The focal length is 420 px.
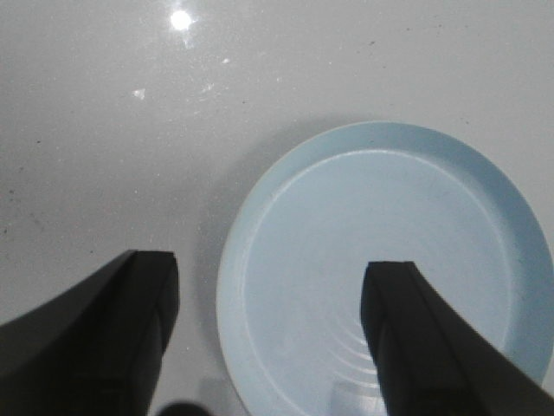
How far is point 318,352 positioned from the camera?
236mm

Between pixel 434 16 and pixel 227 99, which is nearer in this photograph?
pixel 227 99

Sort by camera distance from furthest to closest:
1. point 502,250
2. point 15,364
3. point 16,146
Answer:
1. point 502,250
2. point 16,146
3. point 15,364

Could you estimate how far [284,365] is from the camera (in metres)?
0.233

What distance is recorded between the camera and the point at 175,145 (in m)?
0.241

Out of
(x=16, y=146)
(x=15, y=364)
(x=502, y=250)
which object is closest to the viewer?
(x=15, y=364)

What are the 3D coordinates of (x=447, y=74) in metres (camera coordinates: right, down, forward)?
(0.105, -0.071, 0.264)

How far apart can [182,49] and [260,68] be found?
4.7 centimetres

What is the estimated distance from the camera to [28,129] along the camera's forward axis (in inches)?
9.16

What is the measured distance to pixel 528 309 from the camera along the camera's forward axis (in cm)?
25.1

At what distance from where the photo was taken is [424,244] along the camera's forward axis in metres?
0.250

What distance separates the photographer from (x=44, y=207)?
22.9cm

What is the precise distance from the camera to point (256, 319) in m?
0.234

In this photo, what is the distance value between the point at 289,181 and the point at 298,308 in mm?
72

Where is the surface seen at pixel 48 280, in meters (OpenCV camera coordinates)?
(-0.121, 0.048, 0.225)

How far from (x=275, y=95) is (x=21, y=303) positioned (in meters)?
0.177

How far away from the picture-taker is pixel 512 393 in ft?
0.221

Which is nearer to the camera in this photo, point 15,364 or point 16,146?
point 15,364

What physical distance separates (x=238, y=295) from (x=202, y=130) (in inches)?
3.75

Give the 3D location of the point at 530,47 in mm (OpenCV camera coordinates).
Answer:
(160, -90, 272)

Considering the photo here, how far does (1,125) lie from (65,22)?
6.7 centimetres

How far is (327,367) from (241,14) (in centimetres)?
20.9

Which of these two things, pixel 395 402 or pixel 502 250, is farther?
pixel 502 250
